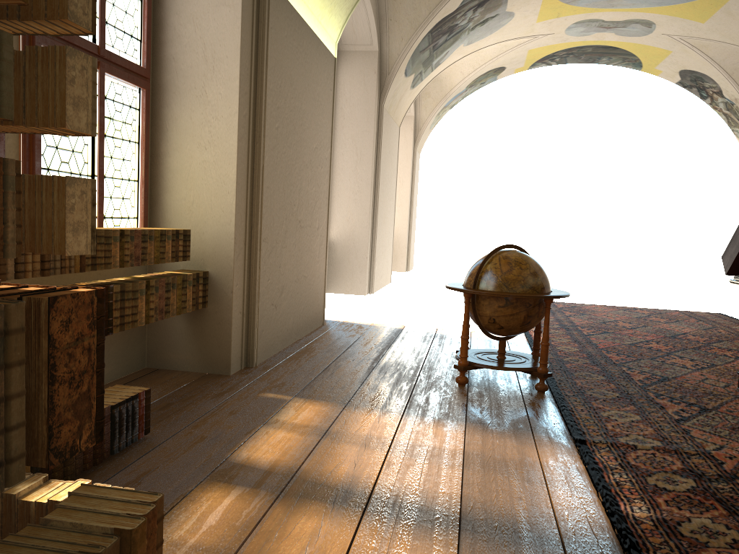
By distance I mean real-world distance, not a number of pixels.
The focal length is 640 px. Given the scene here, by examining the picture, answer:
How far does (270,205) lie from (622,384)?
13.9ft

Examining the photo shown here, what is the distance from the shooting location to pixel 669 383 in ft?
22.8

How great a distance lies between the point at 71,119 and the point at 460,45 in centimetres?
1576

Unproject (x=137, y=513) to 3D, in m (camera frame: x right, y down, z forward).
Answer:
(-0.78, 0.75, 2.16)

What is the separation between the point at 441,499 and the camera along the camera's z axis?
12.3ft

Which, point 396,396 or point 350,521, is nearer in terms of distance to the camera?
point 350,521

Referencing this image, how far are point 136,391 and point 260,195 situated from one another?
2858 millimetres

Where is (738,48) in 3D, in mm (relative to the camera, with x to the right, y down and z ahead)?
(10250, -6698, 17768)

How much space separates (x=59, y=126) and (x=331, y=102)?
7.64m

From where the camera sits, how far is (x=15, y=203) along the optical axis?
6.41 feet

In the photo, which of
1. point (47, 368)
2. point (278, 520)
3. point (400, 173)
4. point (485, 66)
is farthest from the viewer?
point (400, 173)

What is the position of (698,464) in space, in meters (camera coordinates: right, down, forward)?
(2.30, 1.22, 4.48)

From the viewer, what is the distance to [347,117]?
45.3ft

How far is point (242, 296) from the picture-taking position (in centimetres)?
655

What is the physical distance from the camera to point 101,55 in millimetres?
5285

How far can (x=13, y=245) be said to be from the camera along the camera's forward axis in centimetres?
193

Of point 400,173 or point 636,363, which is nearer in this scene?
point 636,363

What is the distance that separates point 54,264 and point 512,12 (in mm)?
14613

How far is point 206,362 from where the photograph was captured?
6410 millimetres

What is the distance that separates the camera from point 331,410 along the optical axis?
5384 mm

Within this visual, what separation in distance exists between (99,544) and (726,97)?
75.1 feet

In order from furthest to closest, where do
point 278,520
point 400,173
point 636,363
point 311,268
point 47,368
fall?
point 400,173
point 311,268
point 636,363
point 278,520
point 47,368

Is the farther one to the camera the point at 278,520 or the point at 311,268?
the point at 311,268
